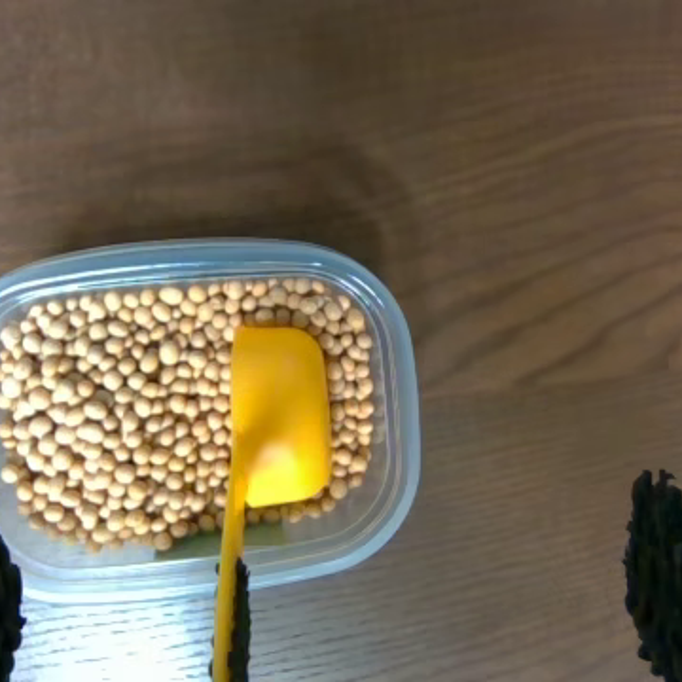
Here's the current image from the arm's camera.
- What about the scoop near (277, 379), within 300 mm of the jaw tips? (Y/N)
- Y
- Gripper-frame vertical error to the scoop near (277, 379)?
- down by 30 mm
